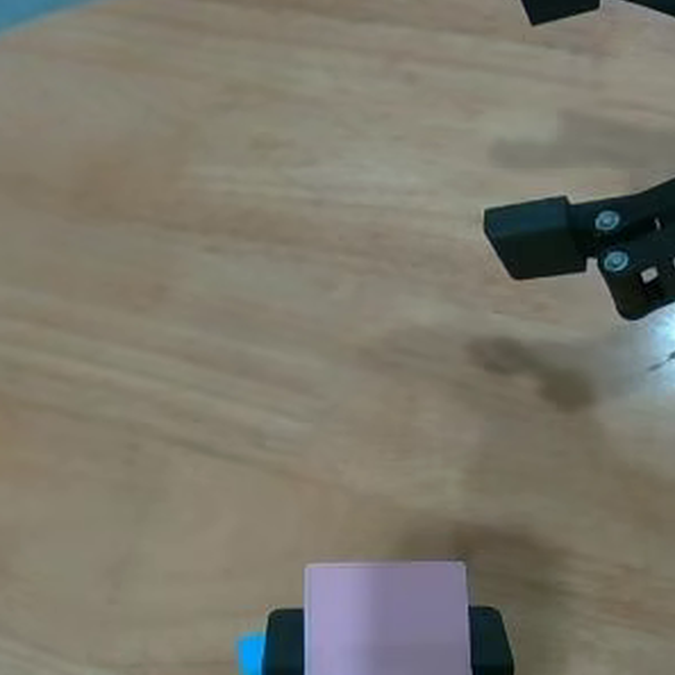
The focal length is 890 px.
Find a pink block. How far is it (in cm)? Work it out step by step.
Pixel: (387, 623)
Edge pixels: (305, 646), (469, 646)
Span in the image = 469 - 305 = 164 px
Actual span ~ 3.0 cm
Depth = focal length * actual span / span in the image = 890 * 3.0 / 164 = 16.3 cm
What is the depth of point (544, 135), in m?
0.340
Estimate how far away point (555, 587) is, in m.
0.276
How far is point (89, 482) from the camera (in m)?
0.305
